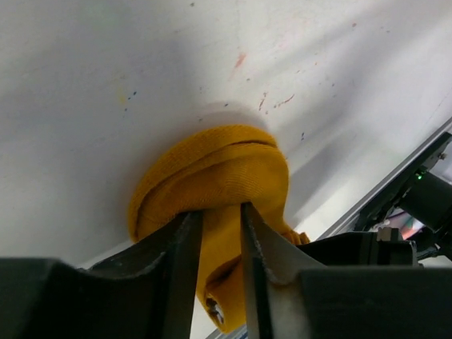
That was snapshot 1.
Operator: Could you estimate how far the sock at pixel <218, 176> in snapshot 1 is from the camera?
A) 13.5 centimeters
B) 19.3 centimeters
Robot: A
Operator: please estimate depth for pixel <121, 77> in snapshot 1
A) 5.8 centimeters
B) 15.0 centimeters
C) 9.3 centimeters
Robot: C
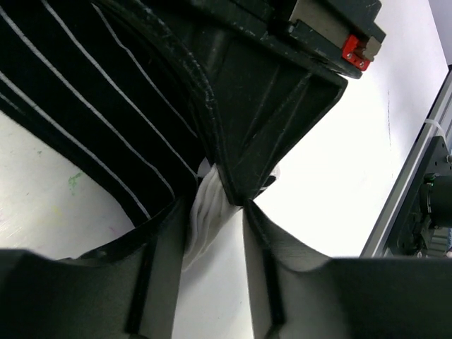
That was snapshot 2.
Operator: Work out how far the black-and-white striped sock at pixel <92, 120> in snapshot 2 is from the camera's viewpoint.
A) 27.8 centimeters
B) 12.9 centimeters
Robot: B
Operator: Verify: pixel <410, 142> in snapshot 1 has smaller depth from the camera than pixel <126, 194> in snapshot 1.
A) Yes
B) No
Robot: B
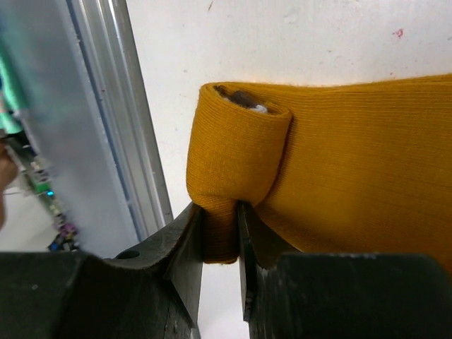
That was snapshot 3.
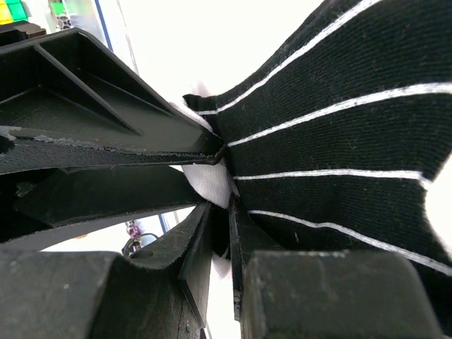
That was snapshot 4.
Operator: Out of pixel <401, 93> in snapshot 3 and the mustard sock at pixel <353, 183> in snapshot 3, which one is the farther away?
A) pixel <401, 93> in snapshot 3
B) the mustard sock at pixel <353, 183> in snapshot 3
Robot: B
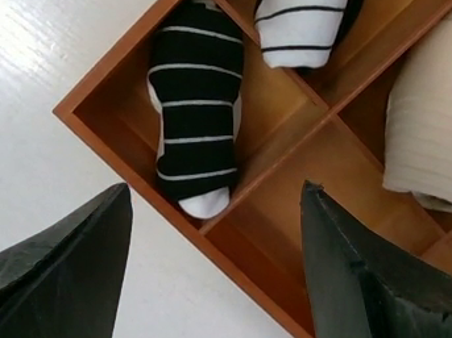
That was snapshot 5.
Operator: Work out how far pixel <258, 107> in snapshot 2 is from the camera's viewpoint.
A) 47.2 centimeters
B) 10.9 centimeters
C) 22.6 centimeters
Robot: B
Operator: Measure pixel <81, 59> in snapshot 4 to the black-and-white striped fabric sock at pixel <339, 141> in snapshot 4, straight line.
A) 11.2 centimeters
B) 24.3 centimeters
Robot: A
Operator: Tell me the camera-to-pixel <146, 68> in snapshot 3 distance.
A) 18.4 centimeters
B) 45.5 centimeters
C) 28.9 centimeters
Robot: A
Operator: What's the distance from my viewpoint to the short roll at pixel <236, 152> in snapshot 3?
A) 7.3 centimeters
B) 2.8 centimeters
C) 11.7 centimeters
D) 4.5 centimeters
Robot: C
